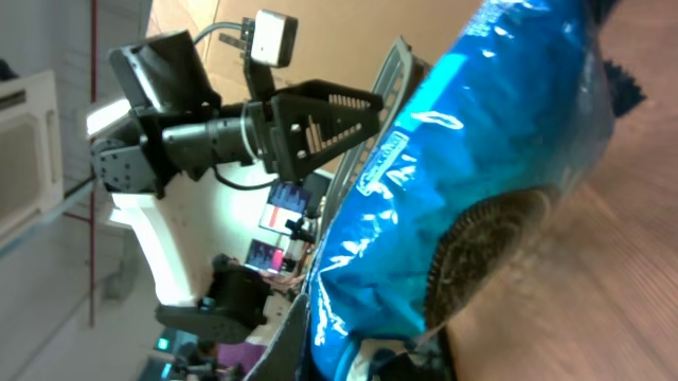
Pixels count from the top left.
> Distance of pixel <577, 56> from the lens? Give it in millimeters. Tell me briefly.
Relative to the camera, pixel <577, 56> sits at a depth of 90 millimeters.
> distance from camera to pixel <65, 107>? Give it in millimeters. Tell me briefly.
Pixel <65, 107> appears at a camera distance of 3017 millimeters.
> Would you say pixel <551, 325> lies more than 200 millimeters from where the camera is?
yes
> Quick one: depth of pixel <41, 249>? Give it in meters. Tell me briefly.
The estimated depth of pixel <41, 249> from the camera is 3.277 meters.
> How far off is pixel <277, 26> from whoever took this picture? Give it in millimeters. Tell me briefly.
Along the camera's viewing axis, pixel <277, 26> is 276 millimeters out.
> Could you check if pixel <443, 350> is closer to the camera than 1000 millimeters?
yes
